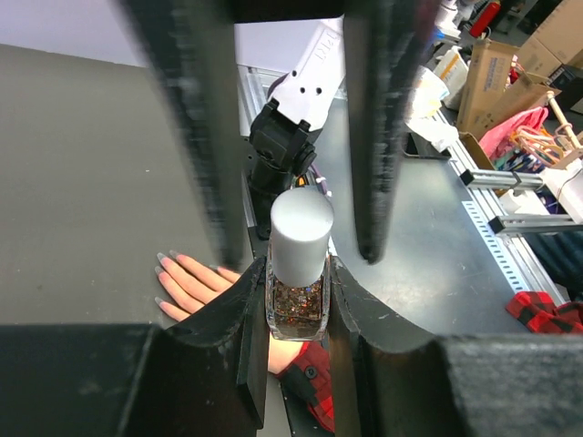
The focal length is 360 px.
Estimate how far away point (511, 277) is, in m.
0.658
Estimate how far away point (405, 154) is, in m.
0.749
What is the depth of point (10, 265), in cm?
37.0
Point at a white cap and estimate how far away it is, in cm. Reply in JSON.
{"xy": [302, 214], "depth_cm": 9.3}
